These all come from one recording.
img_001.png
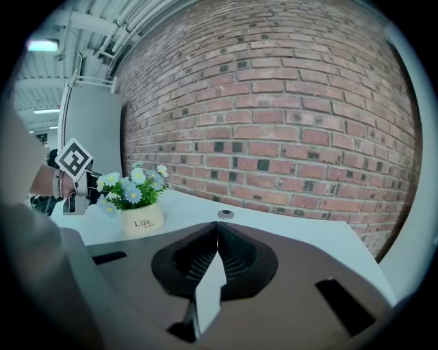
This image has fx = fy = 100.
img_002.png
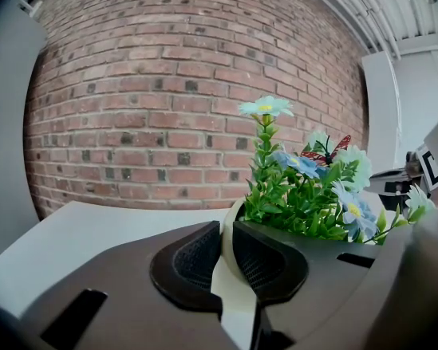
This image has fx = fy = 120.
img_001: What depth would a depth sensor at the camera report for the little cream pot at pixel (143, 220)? 222 mm
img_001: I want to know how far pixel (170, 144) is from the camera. 516 mm
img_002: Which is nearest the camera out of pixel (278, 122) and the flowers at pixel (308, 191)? The flowers at pixel (308, 191)
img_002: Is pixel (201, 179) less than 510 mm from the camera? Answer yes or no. Yes
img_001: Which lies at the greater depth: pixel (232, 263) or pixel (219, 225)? Pixel (219, 225)
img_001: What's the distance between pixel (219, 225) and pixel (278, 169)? 323 mm
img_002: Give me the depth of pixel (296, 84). 371 mm
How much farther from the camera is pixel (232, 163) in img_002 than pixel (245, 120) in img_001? 61 mm
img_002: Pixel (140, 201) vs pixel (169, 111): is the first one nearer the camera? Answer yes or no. No
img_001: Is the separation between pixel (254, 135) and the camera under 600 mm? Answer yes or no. Yes
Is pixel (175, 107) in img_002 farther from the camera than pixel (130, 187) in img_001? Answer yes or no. Yes
